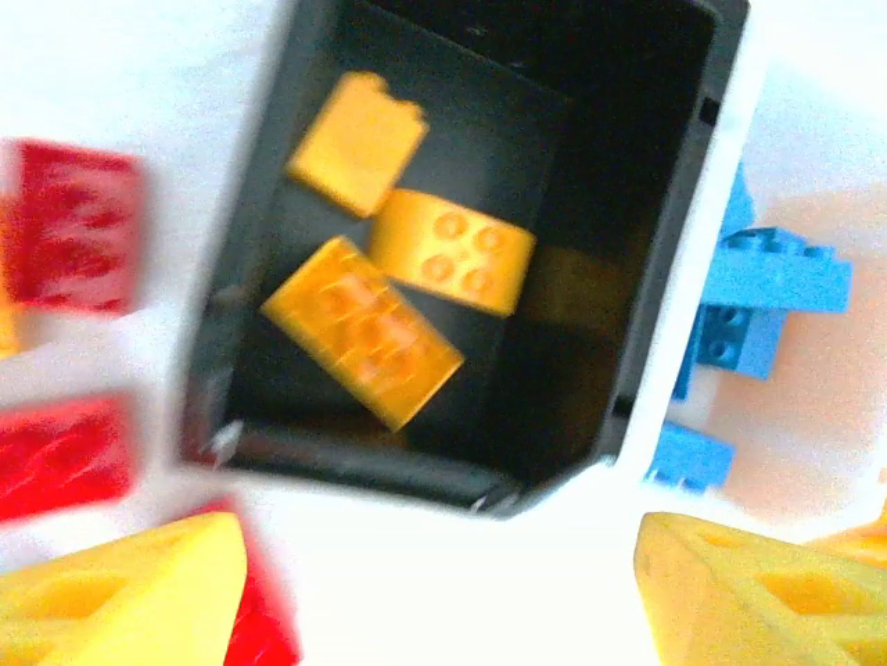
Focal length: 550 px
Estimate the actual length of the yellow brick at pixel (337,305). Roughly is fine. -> 6 cm
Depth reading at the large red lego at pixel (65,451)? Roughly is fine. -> 17 cm
